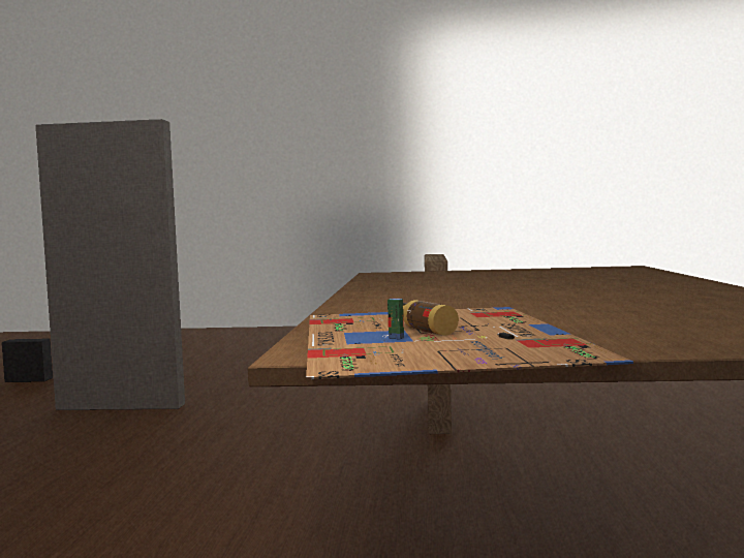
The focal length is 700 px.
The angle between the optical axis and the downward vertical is 85°.
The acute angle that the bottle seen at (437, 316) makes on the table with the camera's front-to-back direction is 27°.
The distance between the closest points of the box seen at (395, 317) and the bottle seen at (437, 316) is 4.1 cm.
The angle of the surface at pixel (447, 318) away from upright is 0°.
